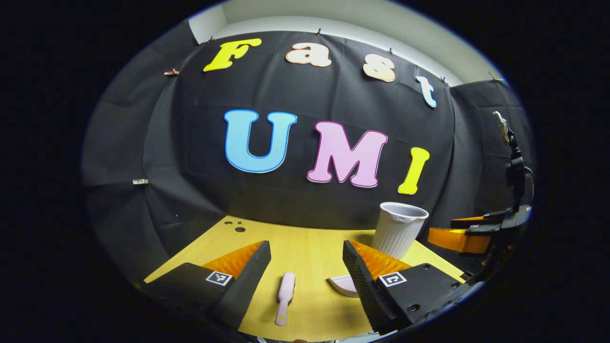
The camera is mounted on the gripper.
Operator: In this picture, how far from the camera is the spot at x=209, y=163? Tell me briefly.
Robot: From the viewpoint of this photo, the spot at x=209, y=163 is 26.0 inches away.
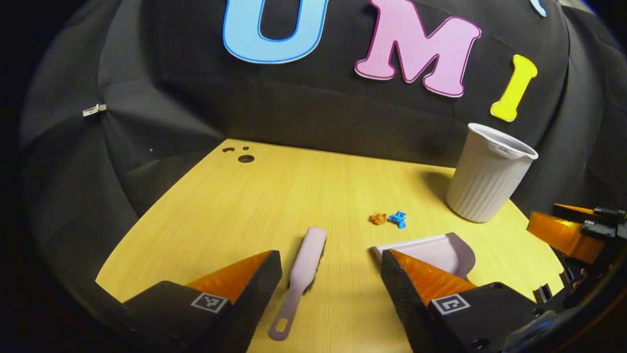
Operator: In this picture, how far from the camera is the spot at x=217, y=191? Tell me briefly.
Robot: From the viewpoint of this photo, the spot at x=217, y=191 is 20.3 inches away.
